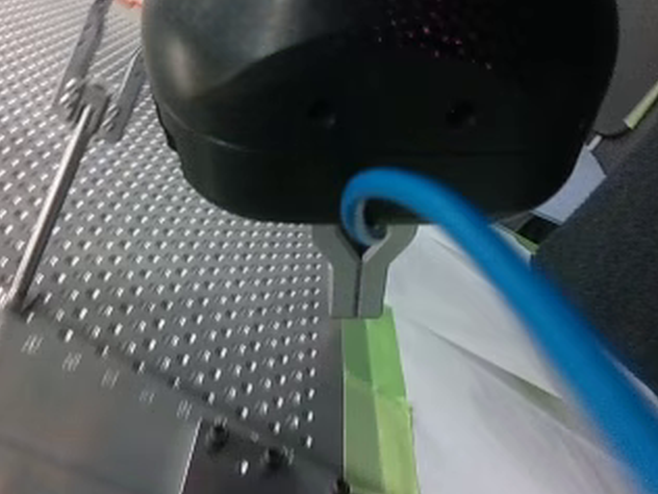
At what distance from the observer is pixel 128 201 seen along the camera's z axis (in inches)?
17.80

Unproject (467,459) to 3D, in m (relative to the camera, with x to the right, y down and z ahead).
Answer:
(0.091, 0.139, 0.414)

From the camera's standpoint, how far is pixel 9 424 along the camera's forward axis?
0.26 metres

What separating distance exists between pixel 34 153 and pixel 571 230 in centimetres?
71.7

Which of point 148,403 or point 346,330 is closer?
point 148,403

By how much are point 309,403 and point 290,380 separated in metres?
0.02

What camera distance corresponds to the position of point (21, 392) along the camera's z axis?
27.5cm

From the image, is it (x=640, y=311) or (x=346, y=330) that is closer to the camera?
(x=346, y=330)

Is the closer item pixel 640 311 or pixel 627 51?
pixel 640 311

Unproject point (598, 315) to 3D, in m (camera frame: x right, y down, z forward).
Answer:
(0.338, 0.087, 0.805)

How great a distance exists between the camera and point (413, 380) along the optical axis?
45.8 centimetres

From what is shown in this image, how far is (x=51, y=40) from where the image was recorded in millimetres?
618

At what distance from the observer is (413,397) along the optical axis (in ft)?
1.44

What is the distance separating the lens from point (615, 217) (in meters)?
0.83

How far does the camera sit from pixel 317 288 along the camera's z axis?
49.4 centimetres

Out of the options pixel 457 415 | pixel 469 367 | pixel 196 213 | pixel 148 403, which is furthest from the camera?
pixel 469 367

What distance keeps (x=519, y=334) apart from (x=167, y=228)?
401 millimetres

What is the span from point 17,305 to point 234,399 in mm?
121

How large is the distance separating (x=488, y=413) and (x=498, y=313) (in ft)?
0.74

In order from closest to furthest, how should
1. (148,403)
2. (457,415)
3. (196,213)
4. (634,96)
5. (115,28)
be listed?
(148,403) < (457,415) < (196,213) < (115,28) < (634,96)

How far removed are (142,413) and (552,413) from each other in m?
0.39

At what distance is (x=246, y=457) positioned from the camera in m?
0.31

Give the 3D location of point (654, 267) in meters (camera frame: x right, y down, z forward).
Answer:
(0.385, 0.025, 0.762)
